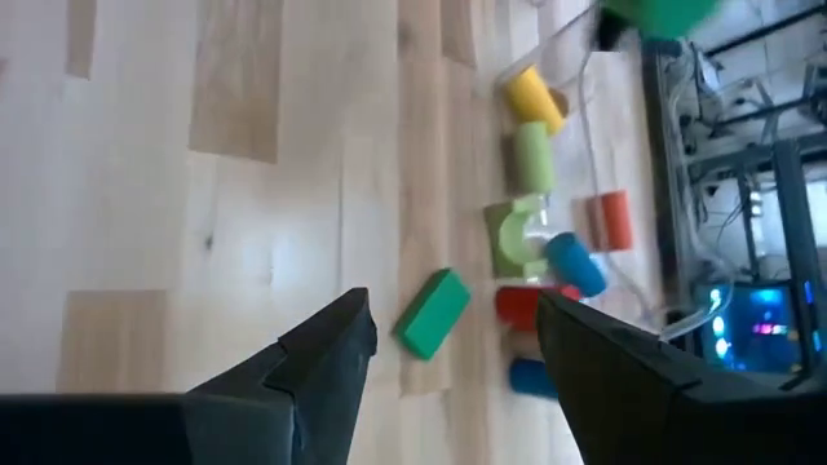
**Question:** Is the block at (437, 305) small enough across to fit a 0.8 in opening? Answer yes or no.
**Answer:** no

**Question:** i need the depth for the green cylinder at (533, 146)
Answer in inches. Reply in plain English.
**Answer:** The green cylinder at (533, 146) sits 14.0 in from the camera.

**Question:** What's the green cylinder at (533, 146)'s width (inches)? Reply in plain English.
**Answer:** To fit around the green cylinder at (533, 146), the fingers should spread 1.2 in.

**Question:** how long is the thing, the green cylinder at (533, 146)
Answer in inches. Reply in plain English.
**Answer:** The longest visible dimension of the green cylinder at (533, 146) is 2.3 in.

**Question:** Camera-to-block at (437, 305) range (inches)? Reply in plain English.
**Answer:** Judging by eye, the block at (437, 305) is 11.3 in from the camera.

